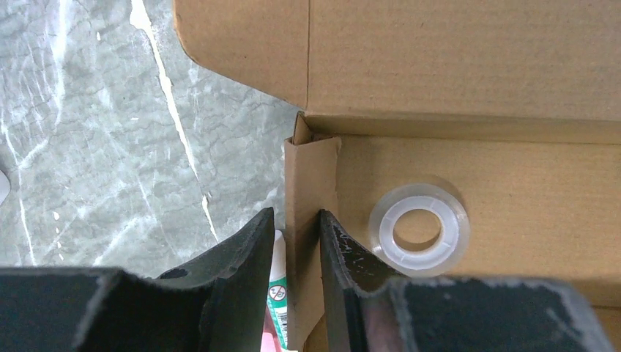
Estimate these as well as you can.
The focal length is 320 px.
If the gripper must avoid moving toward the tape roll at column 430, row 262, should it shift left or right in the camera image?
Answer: left
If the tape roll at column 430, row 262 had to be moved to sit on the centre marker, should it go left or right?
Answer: left
